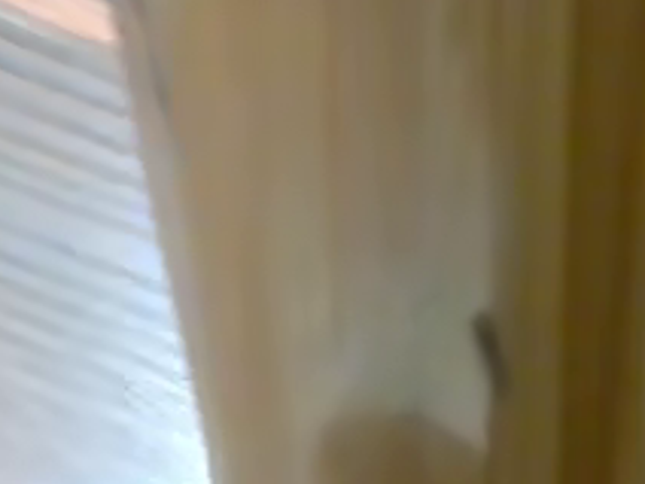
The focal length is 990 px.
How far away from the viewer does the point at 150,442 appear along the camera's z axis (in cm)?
13.6

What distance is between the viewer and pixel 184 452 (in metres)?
0.14

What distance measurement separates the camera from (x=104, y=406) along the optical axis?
0.14 metres

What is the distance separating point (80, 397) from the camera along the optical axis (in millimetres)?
135

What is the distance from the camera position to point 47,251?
0.412ft

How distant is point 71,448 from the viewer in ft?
0.46

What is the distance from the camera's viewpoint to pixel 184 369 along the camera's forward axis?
12.9cm

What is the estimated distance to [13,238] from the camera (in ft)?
0.41
